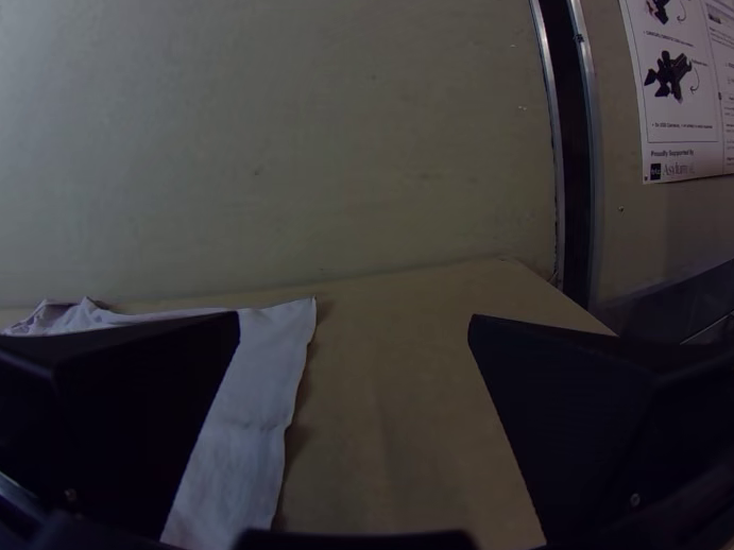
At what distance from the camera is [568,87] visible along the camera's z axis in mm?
493

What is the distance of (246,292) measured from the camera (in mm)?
568

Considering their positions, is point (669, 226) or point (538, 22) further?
point (669, 226)

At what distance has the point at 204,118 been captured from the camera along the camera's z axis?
493 mm

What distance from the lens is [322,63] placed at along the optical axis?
1.565ft

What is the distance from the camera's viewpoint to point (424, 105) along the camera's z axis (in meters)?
0.506

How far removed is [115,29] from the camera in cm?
42.0

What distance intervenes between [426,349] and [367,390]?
8.1 cm

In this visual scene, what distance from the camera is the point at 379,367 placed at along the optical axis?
341 mm

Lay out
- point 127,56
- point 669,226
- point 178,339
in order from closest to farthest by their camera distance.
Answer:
point 178,339
point 127,56
point 669,226

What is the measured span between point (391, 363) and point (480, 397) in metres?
0.097

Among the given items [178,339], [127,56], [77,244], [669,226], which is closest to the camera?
[178,339]

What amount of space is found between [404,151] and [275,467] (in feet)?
1.501

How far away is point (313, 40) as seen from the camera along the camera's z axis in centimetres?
46.4

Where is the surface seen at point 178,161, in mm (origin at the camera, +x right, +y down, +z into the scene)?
(-304, -176, 513)

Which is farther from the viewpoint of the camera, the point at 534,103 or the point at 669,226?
the point at 669,226

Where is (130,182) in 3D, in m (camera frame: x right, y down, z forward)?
(-0.407, -0.149, 0.516)

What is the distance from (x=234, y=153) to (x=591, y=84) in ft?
2.017

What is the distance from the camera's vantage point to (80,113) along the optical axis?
46.4cm

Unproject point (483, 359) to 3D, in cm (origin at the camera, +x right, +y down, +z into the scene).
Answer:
(3.3, 2.5, 9.8)

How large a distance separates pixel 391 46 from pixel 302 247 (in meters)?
0.346

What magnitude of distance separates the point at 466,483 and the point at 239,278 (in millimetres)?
483

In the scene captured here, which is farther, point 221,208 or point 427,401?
point 221,208
